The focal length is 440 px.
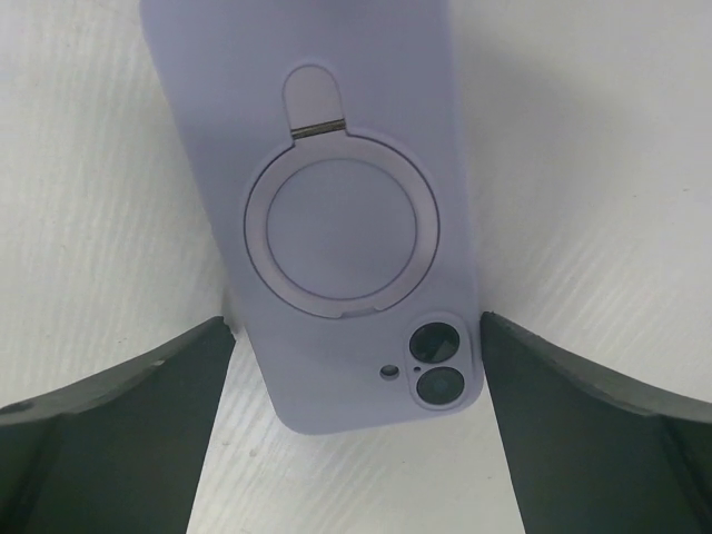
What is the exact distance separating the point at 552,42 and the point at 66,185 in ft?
0.470

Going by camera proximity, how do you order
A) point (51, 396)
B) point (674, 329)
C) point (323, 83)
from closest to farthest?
point (51, 396) < point (323, 83) < point (674, 329)

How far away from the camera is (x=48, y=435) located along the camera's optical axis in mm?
63

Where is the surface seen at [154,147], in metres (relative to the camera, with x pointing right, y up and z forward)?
(-0.058, 0.036, 0.124)

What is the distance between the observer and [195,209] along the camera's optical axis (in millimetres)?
132

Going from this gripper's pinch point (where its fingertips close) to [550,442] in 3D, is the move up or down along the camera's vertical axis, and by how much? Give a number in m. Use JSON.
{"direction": "down", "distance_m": 0.020}

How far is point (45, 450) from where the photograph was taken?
2.46 inches

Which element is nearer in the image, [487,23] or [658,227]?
[487,23]

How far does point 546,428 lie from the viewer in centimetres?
9.7

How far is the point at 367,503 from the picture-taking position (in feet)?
0.619

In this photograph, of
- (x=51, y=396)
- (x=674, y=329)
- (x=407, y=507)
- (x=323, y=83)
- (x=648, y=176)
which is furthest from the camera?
(x=407, y=507)

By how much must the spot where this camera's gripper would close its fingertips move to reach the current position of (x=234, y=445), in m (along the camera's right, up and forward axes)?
(-0.048, -0.051, 0.023)

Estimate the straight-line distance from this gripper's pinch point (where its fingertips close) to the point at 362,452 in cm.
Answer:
6.1

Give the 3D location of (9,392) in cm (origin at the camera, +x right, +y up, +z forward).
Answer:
(-12.9, -4.4, 16.0)

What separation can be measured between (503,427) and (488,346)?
0.025 m

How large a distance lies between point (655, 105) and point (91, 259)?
0.175 m

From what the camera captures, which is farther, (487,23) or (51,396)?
(487,23)

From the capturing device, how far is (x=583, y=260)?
0.456 feet

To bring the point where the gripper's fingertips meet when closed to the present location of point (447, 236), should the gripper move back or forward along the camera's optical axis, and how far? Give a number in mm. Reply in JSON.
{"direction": "back", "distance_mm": 25}

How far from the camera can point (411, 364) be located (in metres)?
0.140

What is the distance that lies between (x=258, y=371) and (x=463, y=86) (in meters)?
0.115

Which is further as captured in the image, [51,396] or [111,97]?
[111,97]

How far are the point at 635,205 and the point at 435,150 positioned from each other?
6.8 cm

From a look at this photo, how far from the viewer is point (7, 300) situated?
14.4 cm

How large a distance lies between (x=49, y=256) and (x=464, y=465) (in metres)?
0.172

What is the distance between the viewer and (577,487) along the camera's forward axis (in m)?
0.083

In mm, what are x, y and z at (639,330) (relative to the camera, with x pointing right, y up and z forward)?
(100, -21, 152)
